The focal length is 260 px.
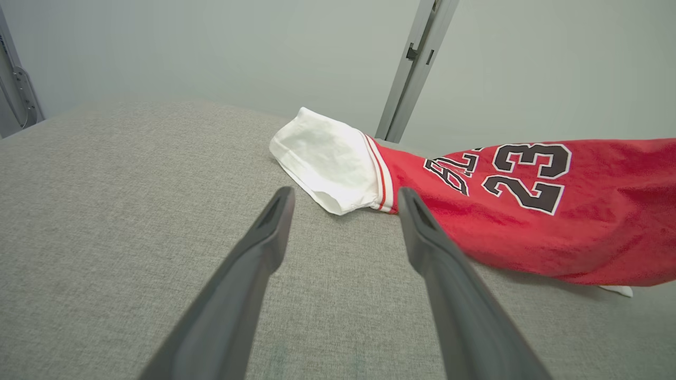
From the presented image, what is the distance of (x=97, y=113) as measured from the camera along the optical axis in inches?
12.62

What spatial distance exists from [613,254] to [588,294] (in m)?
0.055

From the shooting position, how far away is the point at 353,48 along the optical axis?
2.007 ft

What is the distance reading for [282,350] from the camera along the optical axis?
155 millimetres

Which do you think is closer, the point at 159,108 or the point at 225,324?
the point at 225,324

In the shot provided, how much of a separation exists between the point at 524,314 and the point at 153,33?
0.842 meters

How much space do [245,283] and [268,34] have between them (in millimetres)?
659

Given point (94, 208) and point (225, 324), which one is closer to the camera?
point (225, 324)

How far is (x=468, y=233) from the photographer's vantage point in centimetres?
24.0

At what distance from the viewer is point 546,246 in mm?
226

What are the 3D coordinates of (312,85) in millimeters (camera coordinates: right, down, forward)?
(-65, -248, 662)

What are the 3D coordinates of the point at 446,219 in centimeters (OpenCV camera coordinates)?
(10.7, 3.8, 25.4)

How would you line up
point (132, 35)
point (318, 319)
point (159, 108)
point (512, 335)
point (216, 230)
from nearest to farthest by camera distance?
point (512, 335), point (318, 319), point (216, 230), point (159, 108), point (132, 35)

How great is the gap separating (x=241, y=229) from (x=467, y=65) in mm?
672

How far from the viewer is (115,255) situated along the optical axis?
0.569 ft

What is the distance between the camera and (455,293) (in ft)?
0.208

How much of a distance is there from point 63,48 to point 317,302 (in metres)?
0.899

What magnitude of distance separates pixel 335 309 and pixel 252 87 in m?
0.627

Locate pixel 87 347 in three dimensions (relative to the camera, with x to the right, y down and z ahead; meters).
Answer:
(-0.138, 0.092, 0.132)

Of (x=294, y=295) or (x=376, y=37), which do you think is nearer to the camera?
(x=294, y=295)

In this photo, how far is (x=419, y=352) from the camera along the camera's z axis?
6.74 inches

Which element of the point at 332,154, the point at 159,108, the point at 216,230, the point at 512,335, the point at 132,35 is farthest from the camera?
the point at 132,35

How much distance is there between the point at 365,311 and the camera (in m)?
0.184
